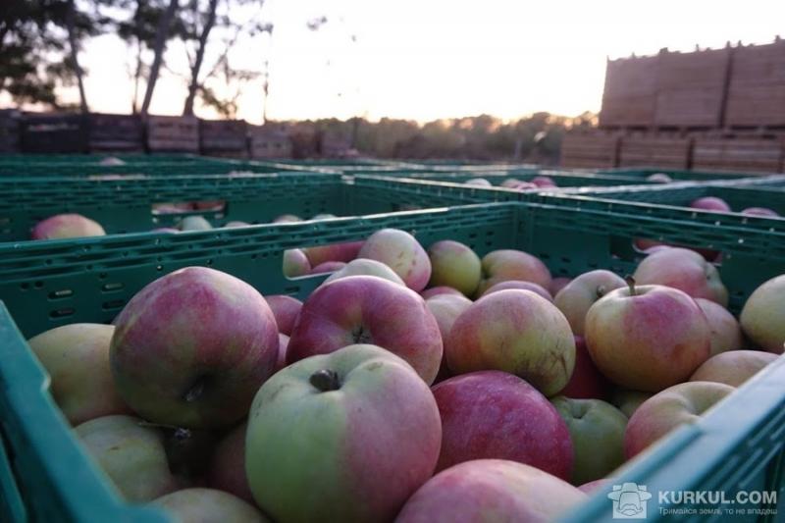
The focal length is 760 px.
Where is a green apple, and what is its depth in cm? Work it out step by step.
Pixel: (593, 437)
Endpoints: (584, 399), (603, 477)
Size in pixels = sqrt((603 - 584)^2 + (477 - 399)^2) = 80 px
Real size ≈ 5.3 cm
Depth = focal length * real size / size in pixels = 760 * 5.3 / 80 = 50.4 cm
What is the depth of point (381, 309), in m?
0.487
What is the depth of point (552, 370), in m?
0.519
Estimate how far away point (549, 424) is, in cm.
47.0
